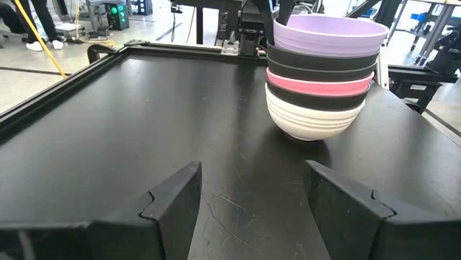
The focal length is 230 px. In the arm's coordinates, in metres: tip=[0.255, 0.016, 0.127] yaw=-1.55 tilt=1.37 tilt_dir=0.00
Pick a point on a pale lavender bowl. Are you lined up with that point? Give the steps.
Pale lavender bowl: pixel (328, 35)
Where the gripper would land if lowered vertically: below the picture
Error right in the picture ≈ 0.087 m
Error up in the picture ≈ 0.173 m
Picture right, in the arm's axes = (cos(yaw), sin(yaw)) = (cos(-1.55), sin(-1.55)) = (0.021, -1.000)
Picture up, in the arm's axes = (-sin(yaw), cos(yaw)) = (1.000, 0.021)
Move = error right * picture right + error up * picture up = 0.087 * (0.021, -1.000) + 0.173 * (1.000, 0.021) = (0.175, -0.083) m
New position = tip + move = (0.255, 0.016) + (0.175, -0.083) = (0.430, -0.067) m
Length of the move = sqrt(0.175^2 + (-0.083)^2) = 0.194 m
Lined up (within 0.02 m)? 0.194 >= 0.02, so no
